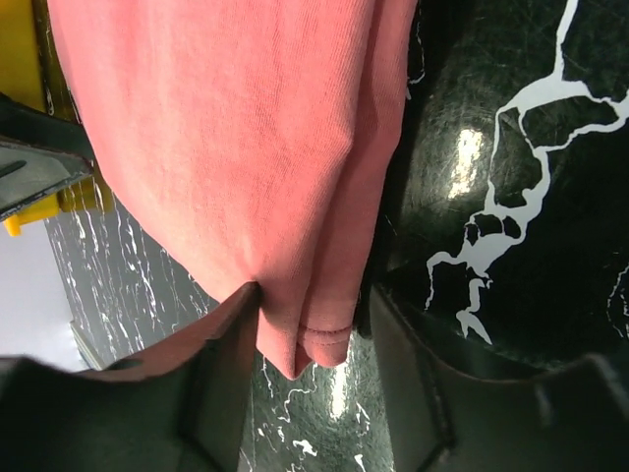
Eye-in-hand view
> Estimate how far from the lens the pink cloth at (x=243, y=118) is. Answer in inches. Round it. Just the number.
5
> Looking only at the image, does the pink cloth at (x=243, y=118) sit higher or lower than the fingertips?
higher
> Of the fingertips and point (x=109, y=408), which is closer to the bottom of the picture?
point (x=109, y=408)
